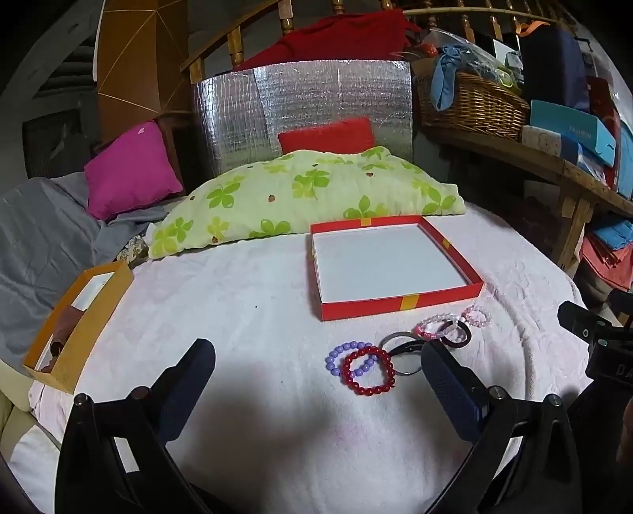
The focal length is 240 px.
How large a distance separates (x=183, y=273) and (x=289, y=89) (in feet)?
2.981

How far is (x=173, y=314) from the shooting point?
37.6cm

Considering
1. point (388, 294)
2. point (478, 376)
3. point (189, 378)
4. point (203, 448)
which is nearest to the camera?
point (189, 378)

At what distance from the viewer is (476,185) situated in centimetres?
97.4

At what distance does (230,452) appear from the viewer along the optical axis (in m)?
0.195

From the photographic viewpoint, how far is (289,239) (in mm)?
564

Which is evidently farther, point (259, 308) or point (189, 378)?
point (259, 308)

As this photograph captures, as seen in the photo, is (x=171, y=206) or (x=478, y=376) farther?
(x=171, y=206)

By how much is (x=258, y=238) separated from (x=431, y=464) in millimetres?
575

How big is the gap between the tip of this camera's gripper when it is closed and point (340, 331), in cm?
20.1

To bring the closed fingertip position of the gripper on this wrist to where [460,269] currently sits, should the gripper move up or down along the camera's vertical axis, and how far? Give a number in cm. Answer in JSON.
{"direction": "up", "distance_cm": 3.8}

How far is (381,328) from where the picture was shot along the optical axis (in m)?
0.317

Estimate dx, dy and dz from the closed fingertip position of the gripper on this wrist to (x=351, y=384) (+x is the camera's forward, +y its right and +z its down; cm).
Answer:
(12.1, 4.0, 9.3)

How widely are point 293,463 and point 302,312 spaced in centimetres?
21.8

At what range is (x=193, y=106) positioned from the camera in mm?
846

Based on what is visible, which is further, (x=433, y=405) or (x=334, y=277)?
(x=334, y=277)

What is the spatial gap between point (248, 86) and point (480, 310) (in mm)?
1168

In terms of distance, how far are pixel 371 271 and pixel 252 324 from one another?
21.9 cm

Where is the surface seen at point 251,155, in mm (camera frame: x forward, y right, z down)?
(1032, -307, -551)

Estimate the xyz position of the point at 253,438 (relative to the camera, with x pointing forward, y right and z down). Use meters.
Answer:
(0.210, -0.068, 0.180)

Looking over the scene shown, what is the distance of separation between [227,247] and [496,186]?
3.672ft

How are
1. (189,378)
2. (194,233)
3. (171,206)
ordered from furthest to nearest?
1. (171,206)
2. (194,233)
3. (189,378)

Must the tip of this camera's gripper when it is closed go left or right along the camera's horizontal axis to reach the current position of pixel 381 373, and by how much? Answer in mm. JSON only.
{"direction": "right", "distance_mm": 77}

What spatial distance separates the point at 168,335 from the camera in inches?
13.25

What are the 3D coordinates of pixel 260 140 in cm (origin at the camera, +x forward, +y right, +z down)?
(99.3, -26.2, -61.1)

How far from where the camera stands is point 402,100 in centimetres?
85.5

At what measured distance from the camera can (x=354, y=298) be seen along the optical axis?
36.3 centimetres
